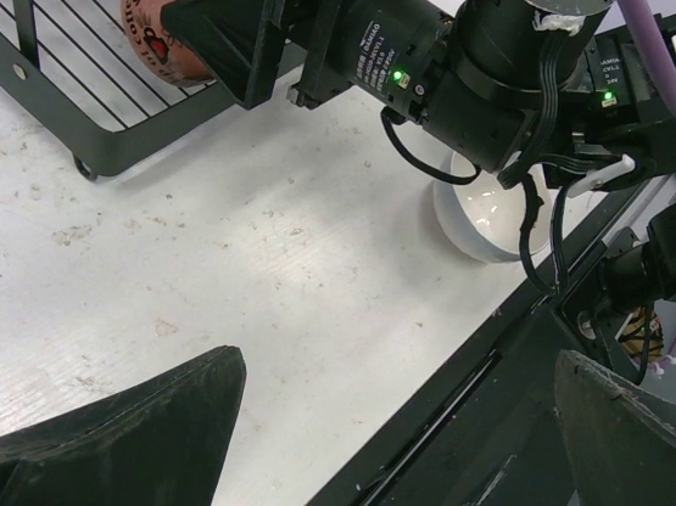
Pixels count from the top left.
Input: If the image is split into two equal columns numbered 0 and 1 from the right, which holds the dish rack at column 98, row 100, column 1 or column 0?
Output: column 1
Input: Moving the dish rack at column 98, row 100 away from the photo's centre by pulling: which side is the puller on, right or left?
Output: left
